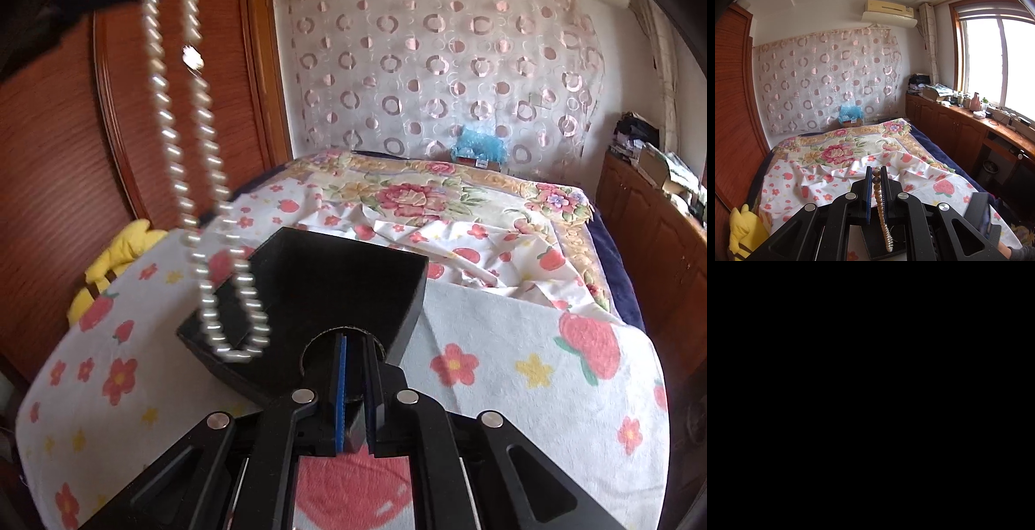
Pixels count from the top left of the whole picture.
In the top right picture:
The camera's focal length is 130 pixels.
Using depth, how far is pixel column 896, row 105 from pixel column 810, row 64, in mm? 1542 millimeters
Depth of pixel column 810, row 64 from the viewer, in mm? 1548 millimeters
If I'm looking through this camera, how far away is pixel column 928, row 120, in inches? 71.1 inches
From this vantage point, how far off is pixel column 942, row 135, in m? 1.574 meters
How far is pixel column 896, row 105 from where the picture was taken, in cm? 222.9 centimeters
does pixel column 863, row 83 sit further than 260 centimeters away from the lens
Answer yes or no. No
